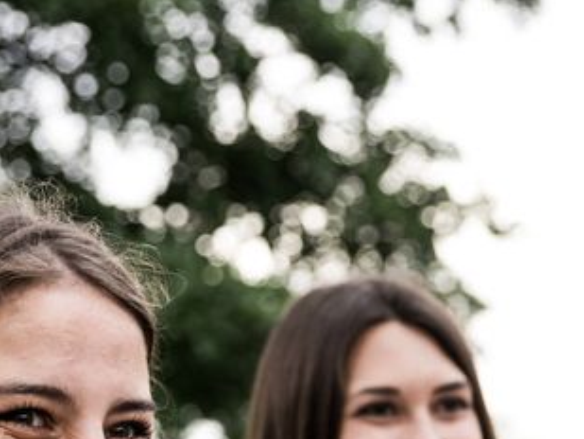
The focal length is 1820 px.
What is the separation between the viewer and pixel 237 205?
42.7 ft

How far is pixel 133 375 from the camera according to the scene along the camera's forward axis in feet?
6.79

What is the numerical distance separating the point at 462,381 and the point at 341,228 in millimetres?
9222

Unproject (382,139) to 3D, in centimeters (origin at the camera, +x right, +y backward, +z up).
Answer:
(67, -1353, 59)

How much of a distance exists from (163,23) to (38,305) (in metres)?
9.98

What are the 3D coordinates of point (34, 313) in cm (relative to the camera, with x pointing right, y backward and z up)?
(-29, -208, -11)

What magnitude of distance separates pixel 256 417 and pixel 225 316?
24.6 feet

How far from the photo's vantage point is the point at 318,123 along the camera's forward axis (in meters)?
13.3

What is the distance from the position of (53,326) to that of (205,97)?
10.6 m

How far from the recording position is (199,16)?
12120 millimetres

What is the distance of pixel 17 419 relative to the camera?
199cm

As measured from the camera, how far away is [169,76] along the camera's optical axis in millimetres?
12378

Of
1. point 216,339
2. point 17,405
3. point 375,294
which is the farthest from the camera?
point 216,339

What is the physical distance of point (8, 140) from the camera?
494 inches

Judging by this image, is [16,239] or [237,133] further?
[237,133]

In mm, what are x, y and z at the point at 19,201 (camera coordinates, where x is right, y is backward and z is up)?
(-371, -2475, 25)

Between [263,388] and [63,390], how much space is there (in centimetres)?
206

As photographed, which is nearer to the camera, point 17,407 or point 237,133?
point 17,407

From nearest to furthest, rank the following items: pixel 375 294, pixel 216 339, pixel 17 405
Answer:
pixel 17 405 → pixel 375 294 → pixel 216 339

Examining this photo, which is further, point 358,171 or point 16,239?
point 358,171

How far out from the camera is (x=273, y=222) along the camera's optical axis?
13.1 meters

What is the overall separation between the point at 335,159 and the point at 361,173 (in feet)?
0.71

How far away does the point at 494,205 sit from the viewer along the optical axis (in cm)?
1353
